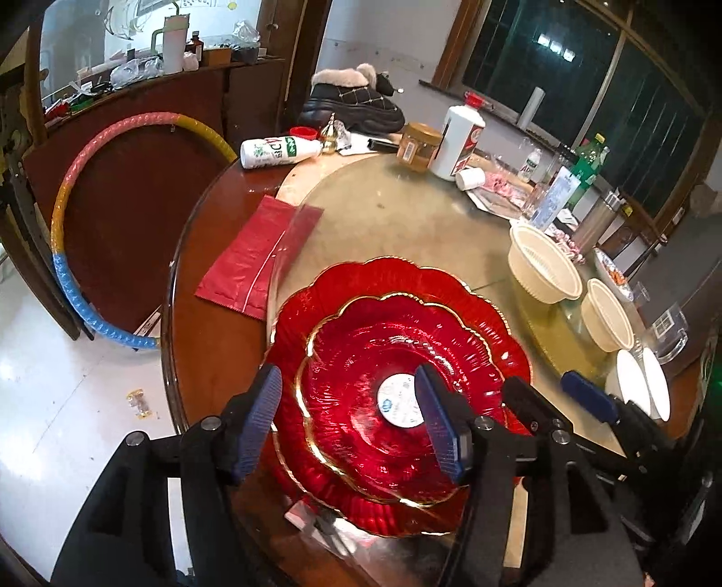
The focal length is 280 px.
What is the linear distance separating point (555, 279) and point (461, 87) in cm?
157.2

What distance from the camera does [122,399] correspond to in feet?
2.370

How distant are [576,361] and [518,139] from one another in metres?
1.530

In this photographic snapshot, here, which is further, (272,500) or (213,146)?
(213,146)

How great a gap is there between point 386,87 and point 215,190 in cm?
47.6

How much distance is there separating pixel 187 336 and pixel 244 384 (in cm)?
7.3

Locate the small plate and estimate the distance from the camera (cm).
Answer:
(361, 361), 20.3 cm

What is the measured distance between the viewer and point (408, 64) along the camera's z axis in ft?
3.963

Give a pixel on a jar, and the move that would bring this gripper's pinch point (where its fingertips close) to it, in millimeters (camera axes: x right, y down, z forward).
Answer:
(418, 147), offset (128, -303, 311)

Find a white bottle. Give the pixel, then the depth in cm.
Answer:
(455, 140), 43.2 cm

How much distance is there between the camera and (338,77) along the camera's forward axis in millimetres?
461

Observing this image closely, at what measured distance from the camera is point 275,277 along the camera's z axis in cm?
26.9

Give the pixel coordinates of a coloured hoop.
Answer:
(76,225)

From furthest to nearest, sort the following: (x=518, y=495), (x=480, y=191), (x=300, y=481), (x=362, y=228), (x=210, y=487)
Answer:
(x=480, y=191) → (x=362, y=228) → (x=518, y=495) → (x=300, y=481) → (x=210, y=487)

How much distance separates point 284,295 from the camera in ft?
0.887

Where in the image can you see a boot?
(351, 104)

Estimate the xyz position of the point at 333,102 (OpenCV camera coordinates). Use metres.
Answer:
(-0.030, -0.417, 0.498)

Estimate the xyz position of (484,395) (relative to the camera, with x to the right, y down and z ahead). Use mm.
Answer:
(114, 83, 201)

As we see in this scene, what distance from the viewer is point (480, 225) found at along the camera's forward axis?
467mm

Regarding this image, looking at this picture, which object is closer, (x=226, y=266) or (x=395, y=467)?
(x=395, y=467)

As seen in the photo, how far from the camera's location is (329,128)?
1.542ft

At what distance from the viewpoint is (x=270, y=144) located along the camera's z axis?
1.286ft

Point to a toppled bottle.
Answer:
(275, 151)
